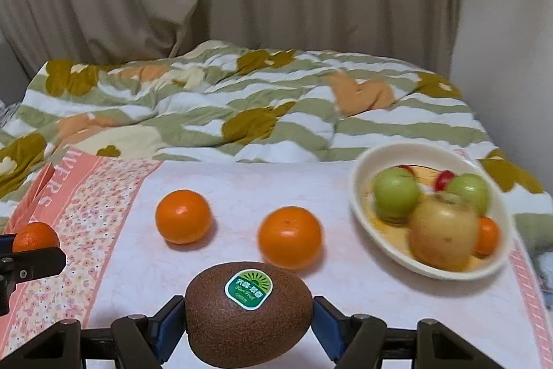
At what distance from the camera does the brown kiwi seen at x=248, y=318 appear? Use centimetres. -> 11.6 cm
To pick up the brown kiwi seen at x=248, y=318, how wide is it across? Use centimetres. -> 5.3 cm
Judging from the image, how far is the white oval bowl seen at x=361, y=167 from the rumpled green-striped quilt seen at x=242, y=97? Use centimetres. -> 65.3 cm
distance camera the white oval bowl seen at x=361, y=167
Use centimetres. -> 32.8 cm
